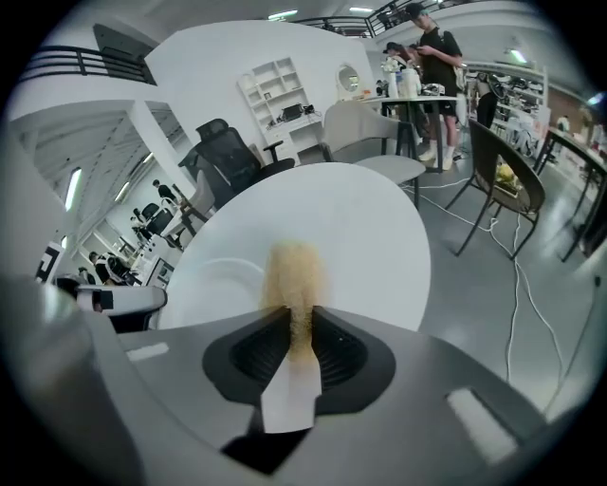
depth reading for the spot at 413,147: 0.53 m
depth order the spot at 299,139 vs the spot at 193,191 - farther: the spot at 299,139
viewer distance to the spot at 340,116: 0.67 m
the spot at 317,151 depth value: 2.28 m
